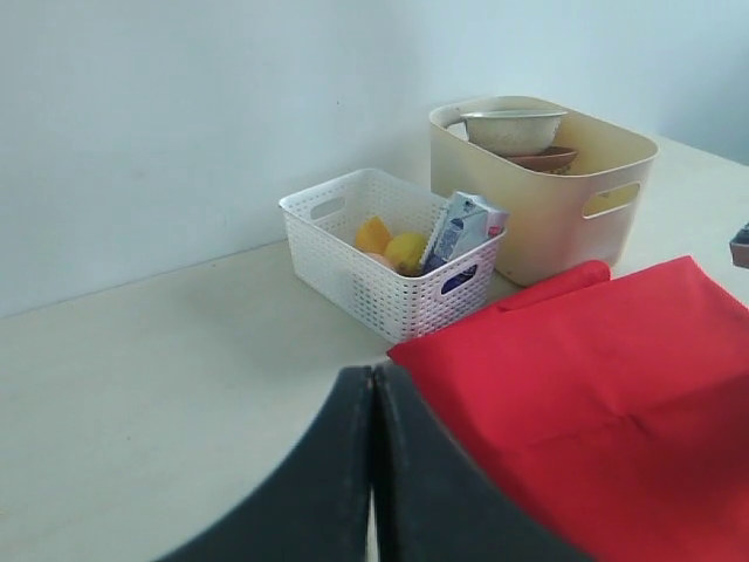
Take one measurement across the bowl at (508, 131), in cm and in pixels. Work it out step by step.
Actual span ≈ 10.5 cm
Opposite edges: (467, 132), (556, 132)
Span in the image = 556 − 467 = 89 px
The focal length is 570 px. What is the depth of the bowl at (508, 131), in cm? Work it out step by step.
Depth = focal length × actual span ÷ span in the image = 570 × 10.5 ÷ 89 = 67.2 cm
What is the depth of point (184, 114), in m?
0.598
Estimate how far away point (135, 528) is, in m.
0.401
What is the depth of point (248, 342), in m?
0.568
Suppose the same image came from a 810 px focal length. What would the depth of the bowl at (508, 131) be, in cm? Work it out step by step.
Depth = focal length × actual span ÷ span in the image = 810 × 10.5 ÷ 89 = 95.6 cm
